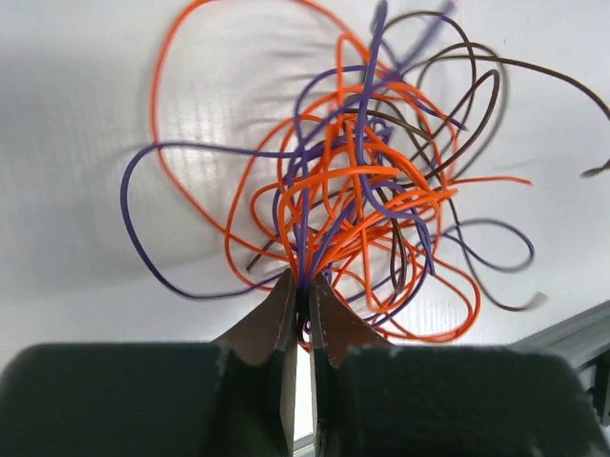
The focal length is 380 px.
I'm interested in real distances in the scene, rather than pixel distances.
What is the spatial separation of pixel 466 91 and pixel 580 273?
0.185 meters

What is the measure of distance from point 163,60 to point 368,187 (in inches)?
3.34

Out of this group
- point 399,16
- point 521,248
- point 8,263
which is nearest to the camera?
point 8,263

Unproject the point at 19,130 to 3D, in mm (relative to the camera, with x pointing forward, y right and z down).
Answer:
(116, -91, -33)

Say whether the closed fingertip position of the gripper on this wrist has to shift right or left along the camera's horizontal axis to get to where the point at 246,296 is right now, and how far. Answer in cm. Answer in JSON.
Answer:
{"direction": "left", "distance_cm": 2.5}

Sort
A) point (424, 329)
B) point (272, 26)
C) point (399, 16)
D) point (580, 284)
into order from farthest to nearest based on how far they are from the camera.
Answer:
point (580, 284)
point (424, 329)
point (399, 16)
point (272, 26)

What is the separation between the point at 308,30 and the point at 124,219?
104 mm

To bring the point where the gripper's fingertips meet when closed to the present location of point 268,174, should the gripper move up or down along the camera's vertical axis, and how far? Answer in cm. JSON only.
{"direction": "up", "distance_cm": 4.2}

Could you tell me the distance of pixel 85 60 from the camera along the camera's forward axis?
0.120 meters

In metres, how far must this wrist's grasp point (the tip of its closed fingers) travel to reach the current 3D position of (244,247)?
0.028

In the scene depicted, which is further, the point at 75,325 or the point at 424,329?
the point at 424,329

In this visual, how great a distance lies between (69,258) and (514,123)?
0.233 metres

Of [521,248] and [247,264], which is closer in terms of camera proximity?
[247,264]

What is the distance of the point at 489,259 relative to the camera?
230 mm

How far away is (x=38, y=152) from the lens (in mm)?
120

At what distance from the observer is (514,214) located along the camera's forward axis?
0.762 feet

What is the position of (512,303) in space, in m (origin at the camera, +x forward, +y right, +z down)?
(0.250, 0.138, 0.046)

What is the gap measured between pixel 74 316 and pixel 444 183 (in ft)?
0.578

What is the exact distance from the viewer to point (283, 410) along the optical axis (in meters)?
0.070

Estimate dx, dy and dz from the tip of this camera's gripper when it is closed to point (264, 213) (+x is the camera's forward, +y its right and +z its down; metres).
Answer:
(0.009, -0.016, -0.026)

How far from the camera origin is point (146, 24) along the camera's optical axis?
0.413 ft

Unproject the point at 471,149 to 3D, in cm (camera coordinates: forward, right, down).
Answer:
(20.4, 9.0, -4.7)

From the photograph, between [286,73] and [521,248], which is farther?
[521,248]

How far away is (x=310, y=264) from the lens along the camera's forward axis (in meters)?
0.140

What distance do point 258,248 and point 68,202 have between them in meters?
0.071

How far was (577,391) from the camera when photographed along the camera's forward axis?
31 millimetres

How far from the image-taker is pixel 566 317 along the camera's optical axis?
0.286m
